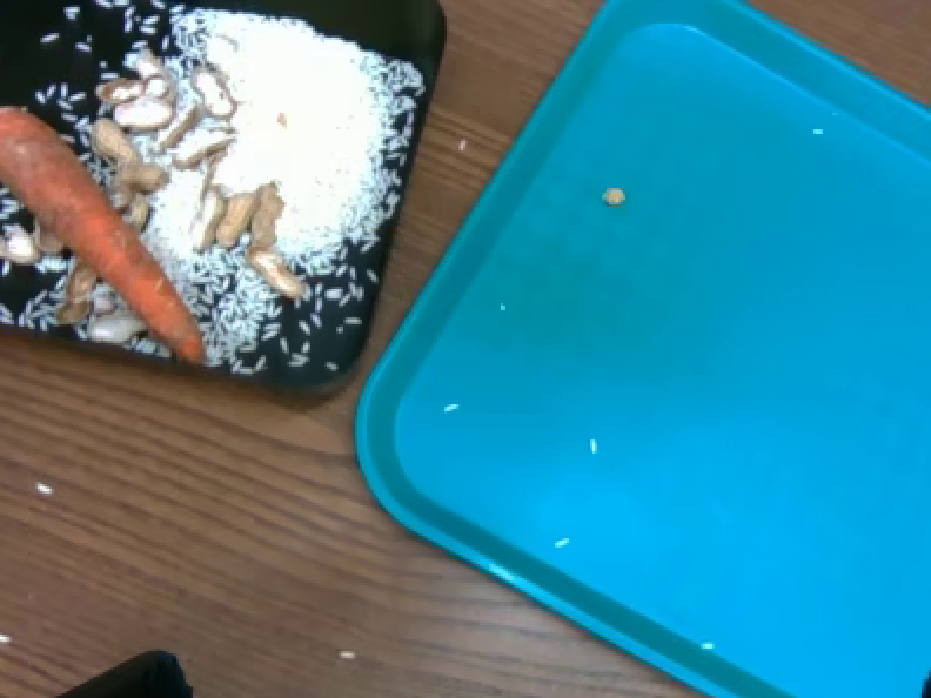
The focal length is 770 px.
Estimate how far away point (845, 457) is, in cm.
34.6
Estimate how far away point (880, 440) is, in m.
0.350
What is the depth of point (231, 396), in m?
0.314
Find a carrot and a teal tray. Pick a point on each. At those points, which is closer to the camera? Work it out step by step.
Carrot: at (34, 163), depth ~ 28.8 cm
Teal tray: at (828, 410), depth ~ 35.0 cm
Depths: 28.8 < 35.0
Closer: carrot
